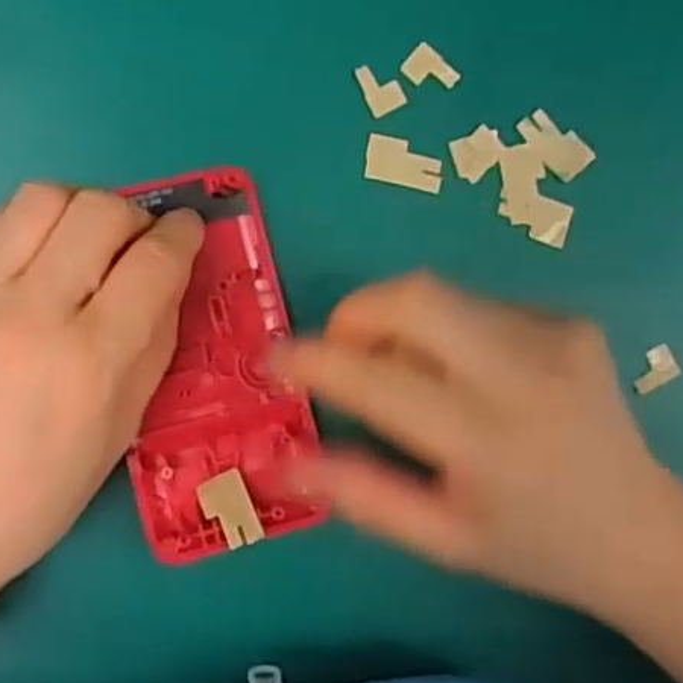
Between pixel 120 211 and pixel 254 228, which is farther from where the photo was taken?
pixel 254 228

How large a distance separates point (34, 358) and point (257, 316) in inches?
3.44

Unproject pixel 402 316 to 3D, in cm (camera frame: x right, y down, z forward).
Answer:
(1.7, -0.7, 25.7)

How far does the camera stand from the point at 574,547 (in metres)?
0.27

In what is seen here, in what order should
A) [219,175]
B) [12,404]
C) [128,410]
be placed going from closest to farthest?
[12,404], [128,410], [219,175]

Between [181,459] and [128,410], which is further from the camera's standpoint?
[181,459]

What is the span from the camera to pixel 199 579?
1.053 ft

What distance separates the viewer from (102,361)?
0.773ft

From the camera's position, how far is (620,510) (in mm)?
282

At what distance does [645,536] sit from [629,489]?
0.01m

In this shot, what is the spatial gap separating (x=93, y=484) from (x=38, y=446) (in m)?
0.03

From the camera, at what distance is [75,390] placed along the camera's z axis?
23.4cm

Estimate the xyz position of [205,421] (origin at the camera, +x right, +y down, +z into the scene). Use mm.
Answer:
(-46, 26, 300)

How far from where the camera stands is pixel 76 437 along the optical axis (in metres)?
0.24

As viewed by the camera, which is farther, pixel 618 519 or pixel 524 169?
pixel 524 169

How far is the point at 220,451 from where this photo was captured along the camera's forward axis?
0.992 ft

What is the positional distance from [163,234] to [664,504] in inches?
6.84

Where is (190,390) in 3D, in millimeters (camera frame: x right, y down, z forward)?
(-51, 16, 297)

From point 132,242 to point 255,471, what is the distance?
0.303 feet

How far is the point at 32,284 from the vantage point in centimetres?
23.5

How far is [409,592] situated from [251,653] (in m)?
0.06

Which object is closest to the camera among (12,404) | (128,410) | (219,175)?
(12,404)

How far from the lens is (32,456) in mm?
236
